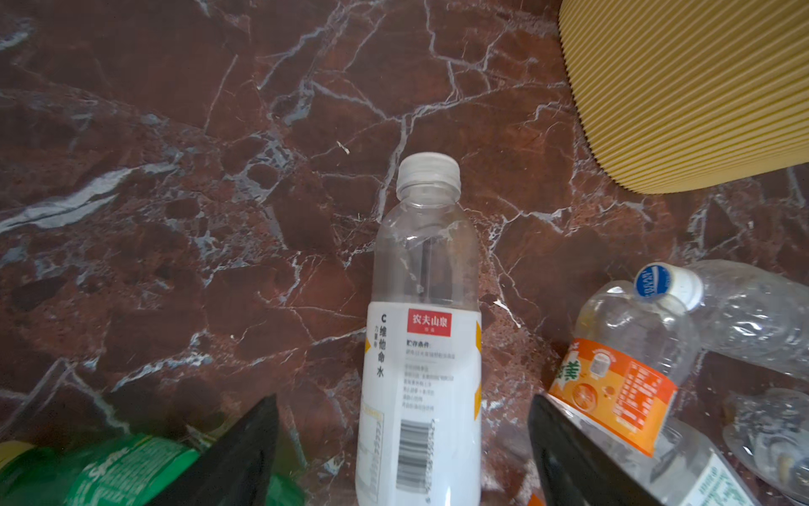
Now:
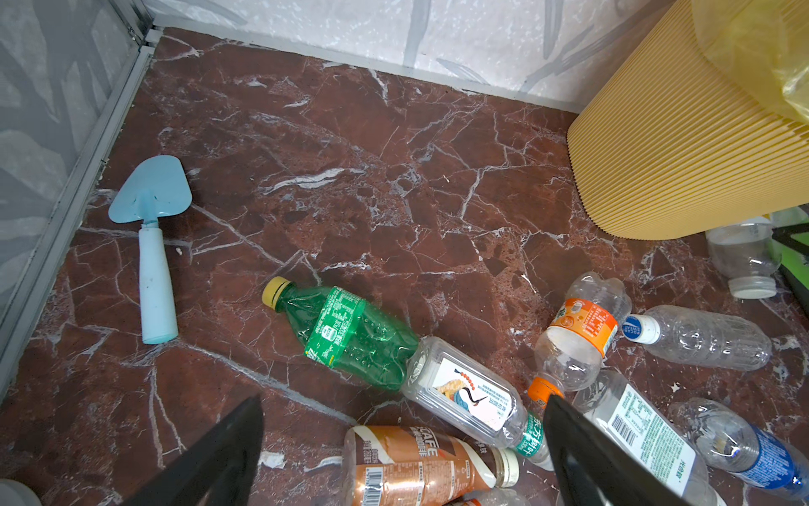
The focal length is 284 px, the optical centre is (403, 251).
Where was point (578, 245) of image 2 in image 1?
[587, 224]
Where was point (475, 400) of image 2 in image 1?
out of view
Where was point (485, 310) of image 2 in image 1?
hidden
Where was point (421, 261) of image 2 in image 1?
[311, 321]
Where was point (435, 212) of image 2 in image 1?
[329, 220]
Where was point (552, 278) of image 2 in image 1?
[547, 295]
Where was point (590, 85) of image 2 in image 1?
out of view
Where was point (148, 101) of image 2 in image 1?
out of view
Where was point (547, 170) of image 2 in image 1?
[527, 94]
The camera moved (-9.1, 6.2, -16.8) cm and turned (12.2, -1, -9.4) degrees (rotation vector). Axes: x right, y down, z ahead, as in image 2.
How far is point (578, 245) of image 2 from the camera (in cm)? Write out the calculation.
In image 1: (587, 224)
Lens distortion: small
Corrected for the turn = (587, 224) rotated by (-12.2, 1, 9.4) degrees = (594, 316)
Parallax in y = 316 - 245 = 71 px
Pixels from centre = 316 - 251 = 65 px
Depth = (focal length * move down - pixels from centre * move ahead) / parallax = (284 * 6.2 - 65 * (-16.8)) / 71 = (1760.8 - (-1092)) / 71 = 2852.8 / 71 = 40.2 cm
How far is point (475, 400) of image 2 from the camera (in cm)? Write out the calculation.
In image 1: out of view, so can't triangulate
Depth: about 25.4 cm
